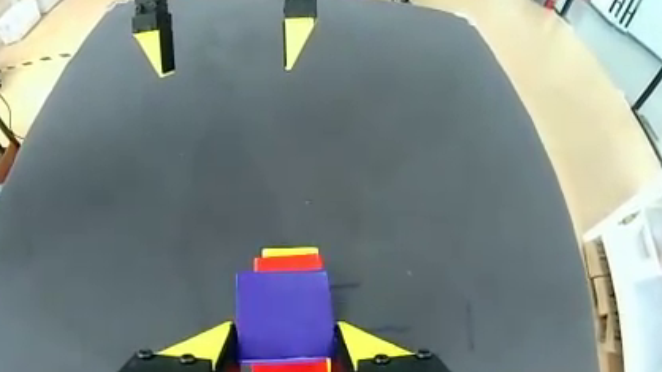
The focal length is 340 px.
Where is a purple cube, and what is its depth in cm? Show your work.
Location: (284, 320)
Edges: (235, 317), (331, 315)
Size in the image = sqrt((331 - 235)^2 + (317 - 315)^2) = 96 px
Actual size: about 2.9 cm
Depth = focal length * actual size / size in the image = 340 * 2.9 / 96 = 10.3 cm
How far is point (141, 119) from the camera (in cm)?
33.4
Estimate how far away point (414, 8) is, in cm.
50.0
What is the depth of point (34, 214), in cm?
27.0
